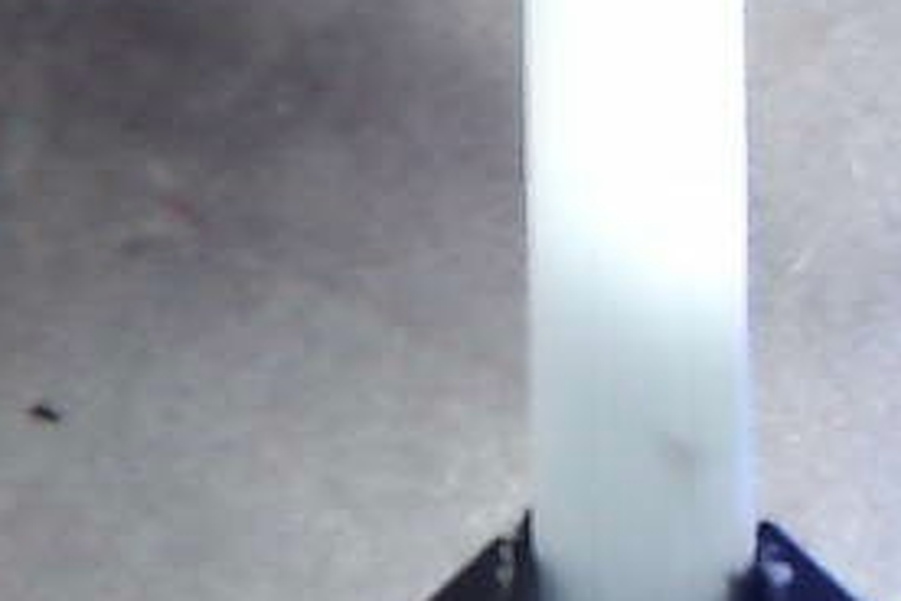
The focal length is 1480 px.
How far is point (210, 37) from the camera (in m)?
0.260
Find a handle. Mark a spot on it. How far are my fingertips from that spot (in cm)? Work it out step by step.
Where the fingertips would meet: at (640, 576), depth ≈ 13.3 cm
Handle: at (634, 145), depth ≈ 11.7 cm
Forward = object depth − fingertip depth = 11.7 − 13.3 = -1.6 cm
Right of the fingertips ≈ 0.0 cm
Down from the fingertips ≈ -3.7 cm
Straight-line distance = √(forward² + right² + down²) = √((-1.6)² + 0.0² + (-3.7)²) = 4.0 cm
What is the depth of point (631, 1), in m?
0.117
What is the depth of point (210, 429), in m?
0.260
